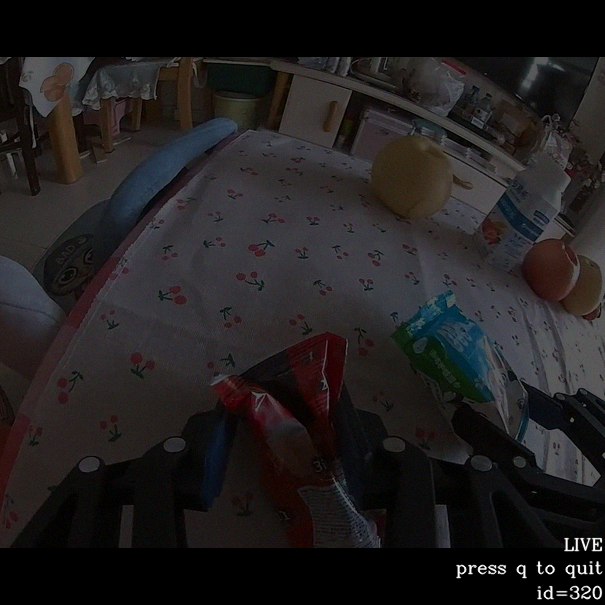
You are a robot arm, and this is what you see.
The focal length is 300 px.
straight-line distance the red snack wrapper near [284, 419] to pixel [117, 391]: 8.2 cm.
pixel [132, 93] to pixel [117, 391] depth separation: 69.3 cm.
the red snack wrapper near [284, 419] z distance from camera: 9.4 cm.
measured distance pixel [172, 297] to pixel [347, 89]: 118.5 cm.
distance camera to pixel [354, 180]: 28.9 cm.
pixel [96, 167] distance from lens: 93.9 cm.
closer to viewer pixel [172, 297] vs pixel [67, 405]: Pixel [67, 405].
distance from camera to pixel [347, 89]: 93.9 cm.
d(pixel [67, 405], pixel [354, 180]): 30.7 cm.
